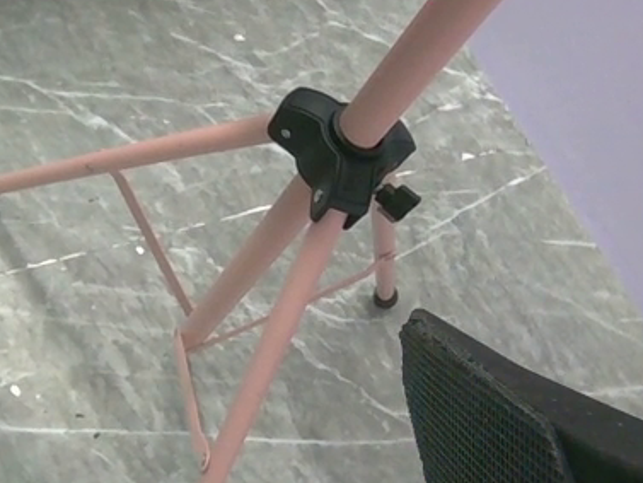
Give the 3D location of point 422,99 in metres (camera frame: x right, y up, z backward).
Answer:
(0.099, 0.144, -0.774)

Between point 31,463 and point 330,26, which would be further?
point 330,26

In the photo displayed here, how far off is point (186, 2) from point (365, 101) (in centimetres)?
46.7

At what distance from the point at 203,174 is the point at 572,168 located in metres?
0.390

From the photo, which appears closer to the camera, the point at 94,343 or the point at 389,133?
the point at 389,133

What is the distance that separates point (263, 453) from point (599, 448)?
0.469m

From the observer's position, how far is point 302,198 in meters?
0.346

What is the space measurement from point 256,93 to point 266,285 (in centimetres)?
19.4

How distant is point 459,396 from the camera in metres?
0.119

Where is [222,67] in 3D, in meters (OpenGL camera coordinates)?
(-0.093, 0.161, -0.679)

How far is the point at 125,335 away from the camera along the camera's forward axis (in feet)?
1.712

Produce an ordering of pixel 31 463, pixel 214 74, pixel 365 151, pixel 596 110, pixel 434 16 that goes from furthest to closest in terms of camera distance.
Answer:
pixel 596 110
pixel 214 74
pixel 31 463
pixel 365 151
pixel 434 16

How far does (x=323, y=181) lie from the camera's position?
12.29 inches

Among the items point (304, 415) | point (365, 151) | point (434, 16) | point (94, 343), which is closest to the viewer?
point (434, 16)

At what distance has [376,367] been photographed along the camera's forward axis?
602 mm

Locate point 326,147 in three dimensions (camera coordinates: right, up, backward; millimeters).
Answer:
(1, 38, -306)

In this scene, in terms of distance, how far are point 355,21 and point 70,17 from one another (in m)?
0.302

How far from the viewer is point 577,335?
71.2 cm

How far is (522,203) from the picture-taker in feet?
2.505

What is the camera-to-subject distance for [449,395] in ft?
0.405

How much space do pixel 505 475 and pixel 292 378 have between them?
473 mm

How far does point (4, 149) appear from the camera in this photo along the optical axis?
54.5cm

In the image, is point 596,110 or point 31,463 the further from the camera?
point 596,110
